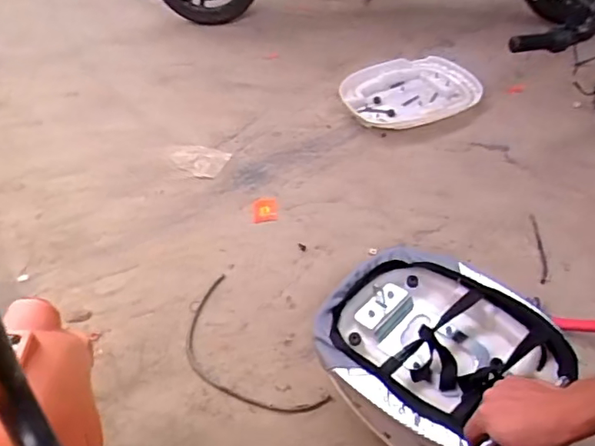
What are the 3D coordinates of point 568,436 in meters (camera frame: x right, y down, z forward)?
(0.257, 0.202, 0.516)

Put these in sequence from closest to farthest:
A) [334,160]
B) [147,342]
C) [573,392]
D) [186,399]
[573,392] → [186,399] → [147,342] → [334,160]

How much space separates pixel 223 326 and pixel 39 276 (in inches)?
15.68

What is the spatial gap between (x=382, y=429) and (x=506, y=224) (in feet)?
1.773

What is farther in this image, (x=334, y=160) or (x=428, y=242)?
(x=334, y=160)

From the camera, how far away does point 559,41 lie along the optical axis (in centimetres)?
122.2

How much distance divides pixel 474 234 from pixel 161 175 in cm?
71.3

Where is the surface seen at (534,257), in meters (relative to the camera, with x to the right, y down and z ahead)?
(0.464, 0.068, 1.064)

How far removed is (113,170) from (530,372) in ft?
3.204

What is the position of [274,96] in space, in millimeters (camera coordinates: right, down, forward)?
(-63, -351, 1510)

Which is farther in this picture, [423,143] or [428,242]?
[423,143]

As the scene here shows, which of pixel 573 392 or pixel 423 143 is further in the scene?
pixel 423 143

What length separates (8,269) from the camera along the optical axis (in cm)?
109.8

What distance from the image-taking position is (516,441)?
0.531m

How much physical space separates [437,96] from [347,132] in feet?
0.880

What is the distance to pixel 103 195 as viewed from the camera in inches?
48.36

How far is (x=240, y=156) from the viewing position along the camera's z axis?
4.388ft

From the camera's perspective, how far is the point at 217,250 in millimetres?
1116

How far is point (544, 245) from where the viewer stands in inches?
42.73

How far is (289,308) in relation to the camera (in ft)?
3.301

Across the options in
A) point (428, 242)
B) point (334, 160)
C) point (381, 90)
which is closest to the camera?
point (428, 242)

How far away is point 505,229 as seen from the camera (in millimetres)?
1127

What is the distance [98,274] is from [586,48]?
4.427 feet
